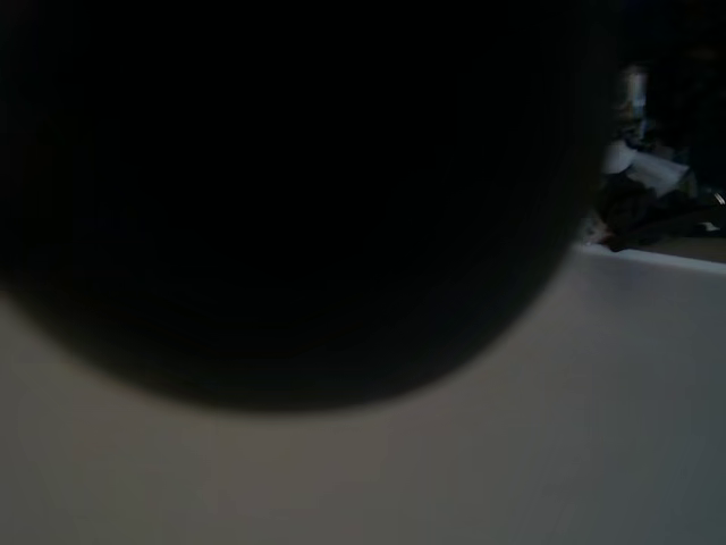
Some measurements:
point (457, 318) z-depth - 112 millimetres
range to point (335, 332) - 105 millimetres
dist point (112, 337) to point (286, 359) - 39 millimetres
